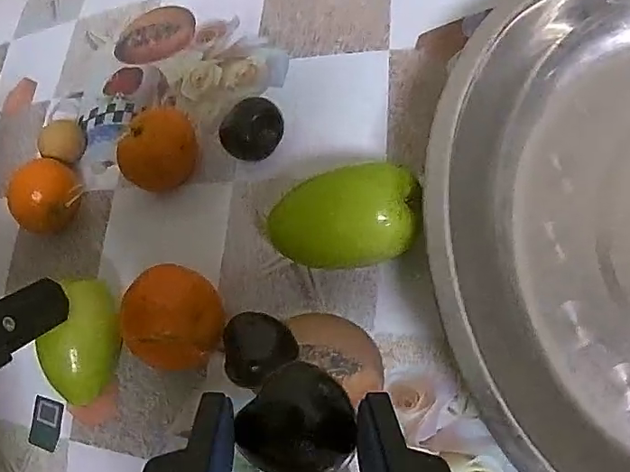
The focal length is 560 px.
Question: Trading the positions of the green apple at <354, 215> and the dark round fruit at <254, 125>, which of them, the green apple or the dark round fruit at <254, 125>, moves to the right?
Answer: The dark round fruit

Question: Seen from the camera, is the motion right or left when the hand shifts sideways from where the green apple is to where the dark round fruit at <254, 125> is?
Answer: Left

